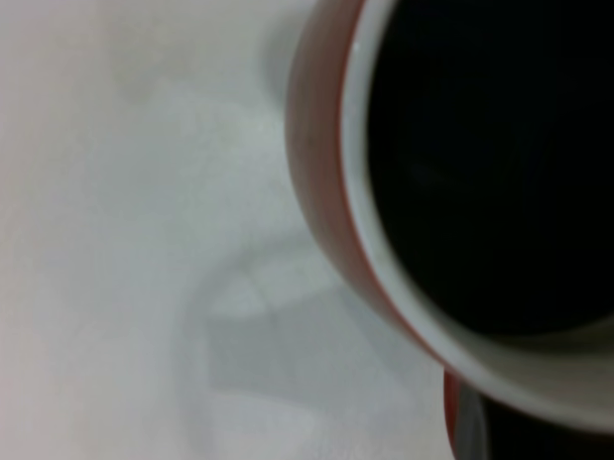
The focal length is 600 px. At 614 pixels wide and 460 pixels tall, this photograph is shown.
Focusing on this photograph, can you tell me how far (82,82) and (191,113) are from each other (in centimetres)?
3.2

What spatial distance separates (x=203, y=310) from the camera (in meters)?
0.189

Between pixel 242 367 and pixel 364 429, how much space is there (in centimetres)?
4.6

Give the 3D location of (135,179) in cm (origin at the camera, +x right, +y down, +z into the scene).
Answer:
(-5.2, -1.5, 18.1)

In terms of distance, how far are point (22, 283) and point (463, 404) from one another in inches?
5.33

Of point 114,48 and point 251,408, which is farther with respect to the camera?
point 251,408

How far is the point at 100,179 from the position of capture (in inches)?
7.11

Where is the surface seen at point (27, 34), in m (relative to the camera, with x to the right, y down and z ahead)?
(-0.079, -0.056, 0.172)

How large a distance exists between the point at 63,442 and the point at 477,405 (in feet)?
0.474

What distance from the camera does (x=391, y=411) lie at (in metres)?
0.199

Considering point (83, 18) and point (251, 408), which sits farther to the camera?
point (251, 408)

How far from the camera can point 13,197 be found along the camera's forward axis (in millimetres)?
180

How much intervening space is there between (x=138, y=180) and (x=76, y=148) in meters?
0.020

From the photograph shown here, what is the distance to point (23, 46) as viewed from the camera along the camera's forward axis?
6.81 inches

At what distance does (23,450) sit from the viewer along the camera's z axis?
19.3 centimetres

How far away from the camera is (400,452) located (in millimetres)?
202

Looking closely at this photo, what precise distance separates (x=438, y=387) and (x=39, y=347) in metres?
0.128

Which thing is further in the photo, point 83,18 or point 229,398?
point 229,398

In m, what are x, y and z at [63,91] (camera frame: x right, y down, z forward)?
(-0.070, -0.040, 0.176)

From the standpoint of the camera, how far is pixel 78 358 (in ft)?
0.620

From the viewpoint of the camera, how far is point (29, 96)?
17.5cm
